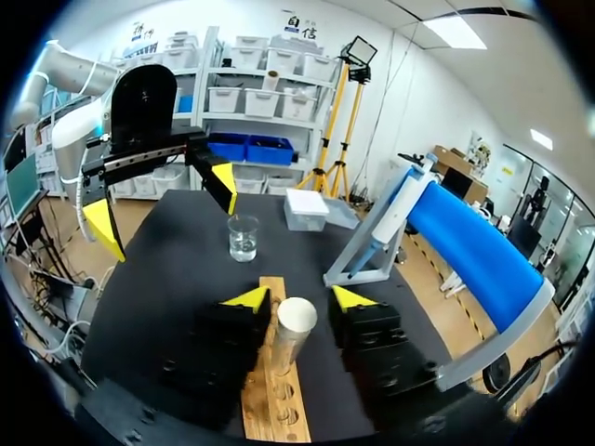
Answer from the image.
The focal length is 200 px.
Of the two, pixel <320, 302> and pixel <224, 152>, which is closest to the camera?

Pixel <320, 302>, it seems.

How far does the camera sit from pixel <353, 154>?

2.40m or so.

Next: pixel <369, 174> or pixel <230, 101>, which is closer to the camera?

I'd say pixel <230, 101>.

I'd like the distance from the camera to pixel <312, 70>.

Roughly 1.36m from the viewpoint.

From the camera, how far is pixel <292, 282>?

Roughly 0.38m from the viewpoint.

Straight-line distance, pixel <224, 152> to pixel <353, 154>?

Roughly 1.61m.

